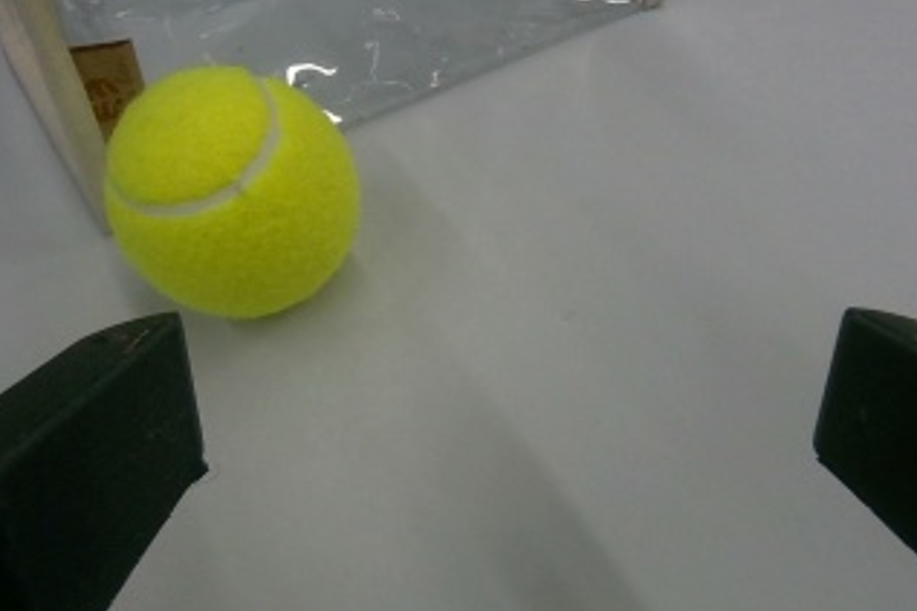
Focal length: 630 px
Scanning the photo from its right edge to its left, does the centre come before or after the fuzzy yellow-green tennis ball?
before
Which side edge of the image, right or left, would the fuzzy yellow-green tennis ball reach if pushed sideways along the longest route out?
right
